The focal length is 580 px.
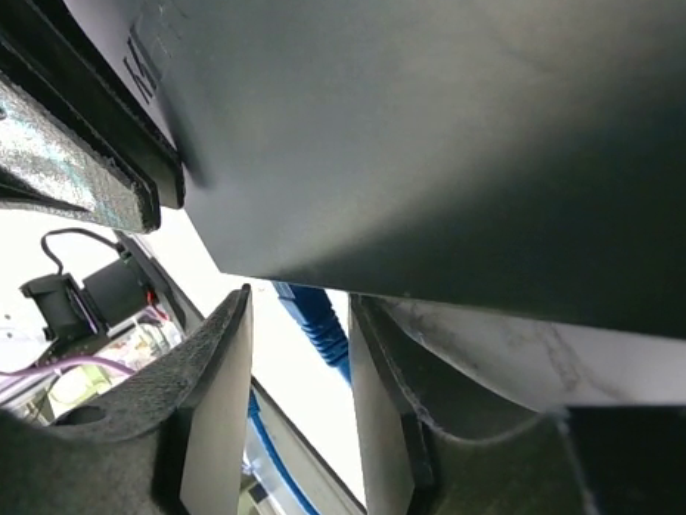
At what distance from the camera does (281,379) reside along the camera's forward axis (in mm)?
321

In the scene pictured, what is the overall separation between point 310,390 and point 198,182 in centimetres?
16.0

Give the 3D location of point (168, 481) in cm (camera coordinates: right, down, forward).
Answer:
(-1.9, 2.5, 6.3)

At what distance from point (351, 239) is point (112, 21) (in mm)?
73

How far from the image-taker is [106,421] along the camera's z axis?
7.0 centimetres

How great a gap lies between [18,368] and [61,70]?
19.91 inches

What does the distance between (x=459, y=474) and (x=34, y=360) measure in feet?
1.905

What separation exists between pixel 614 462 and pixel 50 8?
0.124 metres

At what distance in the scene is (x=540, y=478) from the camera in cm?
4.1

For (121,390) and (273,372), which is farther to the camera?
(273,372)

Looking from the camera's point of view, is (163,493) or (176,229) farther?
(176,229)

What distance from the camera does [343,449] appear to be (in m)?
0.280

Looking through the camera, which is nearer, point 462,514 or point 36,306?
point 462,514

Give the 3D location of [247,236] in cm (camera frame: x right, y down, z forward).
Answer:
(-2.1, -0.5, 12.3)

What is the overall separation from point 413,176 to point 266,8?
0.027 m

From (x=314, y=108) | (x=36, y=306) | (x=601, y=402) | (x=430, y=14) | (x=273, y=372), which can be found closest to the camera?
(x=430, y=14)

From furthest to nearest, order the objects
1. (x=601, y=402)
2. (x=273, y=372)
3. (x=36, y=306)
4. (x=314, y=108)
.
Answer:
1. (x=36, y=306)
2. (x=273, y=372)
3. (x=601, y=402)
4. (x=314, y=108)

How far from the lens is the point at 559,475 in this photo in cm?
3.8

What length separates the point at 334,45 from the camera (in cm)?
6.2

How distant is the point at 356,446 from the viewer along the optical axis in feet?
0.835

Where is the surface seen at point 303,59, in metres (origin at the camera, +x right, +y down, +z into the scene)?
(-0.005, -0.024, 0.068)

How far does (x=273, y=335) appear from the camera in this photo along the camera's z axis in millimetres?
271

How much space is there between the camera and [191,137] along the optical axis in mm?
116
